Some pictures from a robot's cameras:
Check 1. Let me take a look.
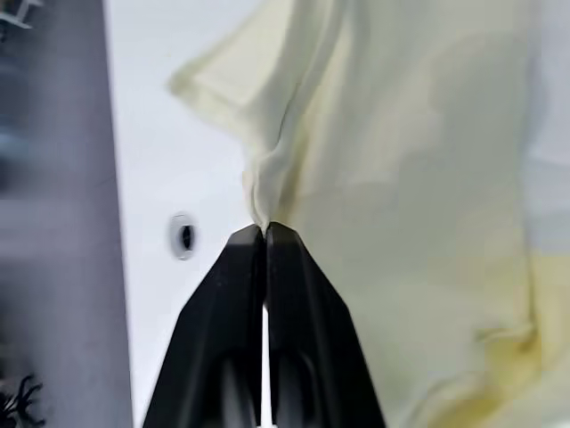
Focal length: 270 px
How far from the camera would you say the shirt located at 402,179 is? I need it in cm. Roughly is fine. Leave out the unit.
17
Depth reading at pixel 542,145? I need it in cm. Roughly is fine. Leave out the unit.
14
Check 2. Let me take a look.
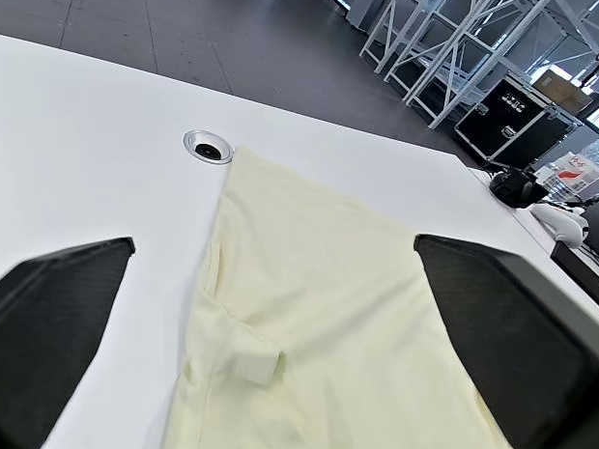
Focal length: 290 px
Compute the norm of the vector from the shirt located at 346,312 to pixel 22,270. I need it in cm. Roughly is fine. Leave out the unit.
26
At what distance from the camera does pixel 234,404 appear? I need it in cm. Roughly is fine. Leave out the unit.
19
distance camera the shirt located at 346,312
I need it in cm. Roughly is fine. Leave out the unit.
28
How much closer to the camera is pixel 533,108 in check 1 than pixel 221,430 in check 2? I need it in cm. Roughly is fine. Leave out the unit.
3
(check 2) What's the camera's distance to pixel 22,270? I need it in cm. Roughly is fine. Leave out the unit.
6
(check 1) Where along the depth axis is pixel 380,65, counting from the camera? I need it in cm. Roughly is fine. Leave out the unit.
16
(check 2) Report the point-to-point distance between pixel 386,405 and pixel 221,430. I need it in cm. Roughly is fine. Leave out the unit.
14
